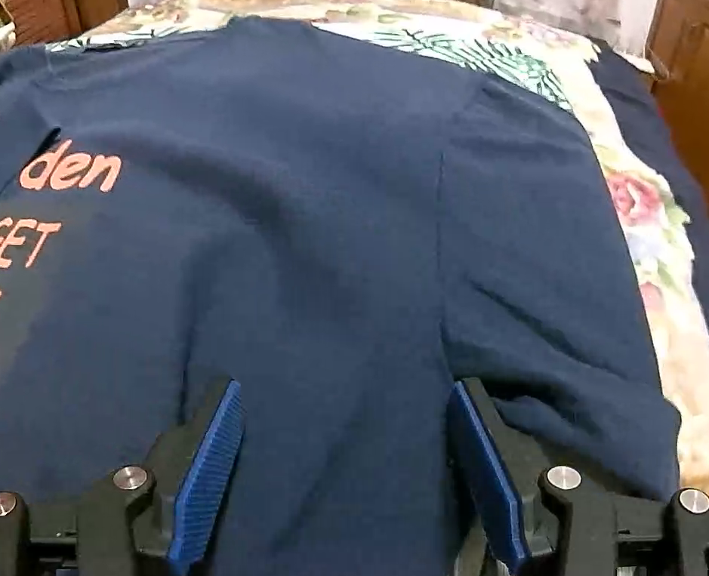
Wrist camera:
Tell me how far into the scene pixel x=286, y=256 sits, measured from the camera.
=> 15.7 centimetres.
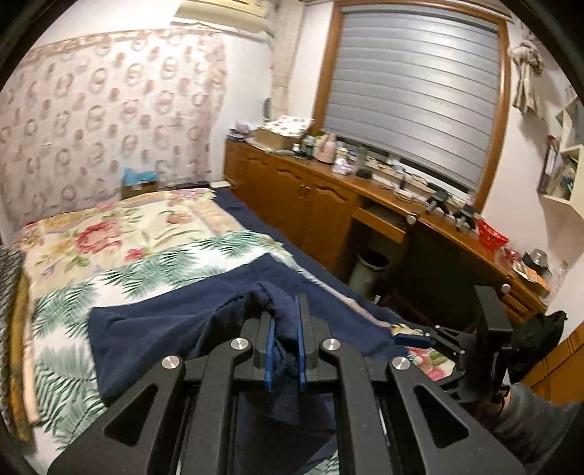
Tell me how far into the scene pixel x=350, y=137 sits, measured from the camera.
=> 161.7 centimetres.
